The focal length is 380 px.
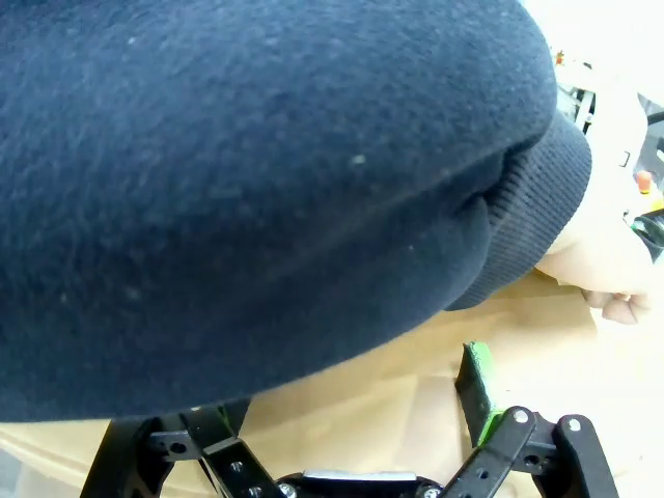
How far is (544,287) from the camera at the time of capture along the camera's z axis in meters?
0.333

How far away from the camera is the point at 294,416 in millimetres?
240

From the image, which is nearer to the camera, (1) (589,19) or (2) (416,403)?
(2) (416,403)

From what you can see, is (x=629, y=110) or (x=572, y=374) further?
(x=629, y=110)

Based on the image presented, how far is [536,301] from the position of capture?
0.320 metres

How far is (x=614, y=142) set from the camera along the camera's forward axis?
1.665ft

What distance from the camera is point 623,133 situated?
49.0 centimetres

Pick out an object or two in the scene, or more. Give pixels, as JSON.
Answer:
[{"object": "dark sleeve", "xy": [260, 176]}]

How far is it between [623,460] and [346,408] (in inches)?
9.05

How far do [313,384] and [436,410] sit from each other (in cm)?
9.0

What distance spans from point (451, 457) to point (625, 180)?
2.075 feet

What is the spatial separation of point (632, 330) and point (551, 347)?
4.52 inches

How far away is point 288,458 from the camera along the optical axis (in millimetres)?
217

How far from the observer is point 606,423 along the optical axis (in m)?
0.223

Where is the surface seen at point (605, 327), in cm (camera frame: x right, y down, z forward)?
(26.7, 7.1, 29.5)

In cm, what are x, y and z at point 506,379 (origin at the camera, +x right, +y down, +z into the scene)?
(13.5, 9.6, 26.0)

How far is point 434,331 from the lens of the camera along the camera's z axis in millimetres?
297
